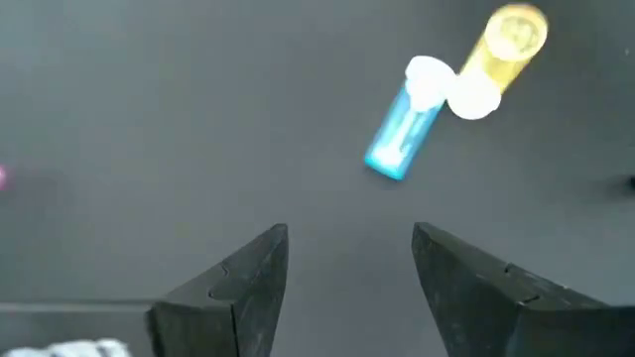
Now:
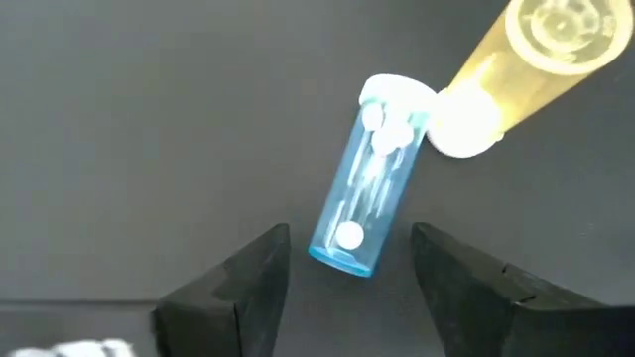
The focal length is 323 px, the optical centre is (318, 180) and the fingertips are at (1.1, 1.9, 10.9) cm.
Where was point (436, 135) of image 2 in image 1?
[453, 103]
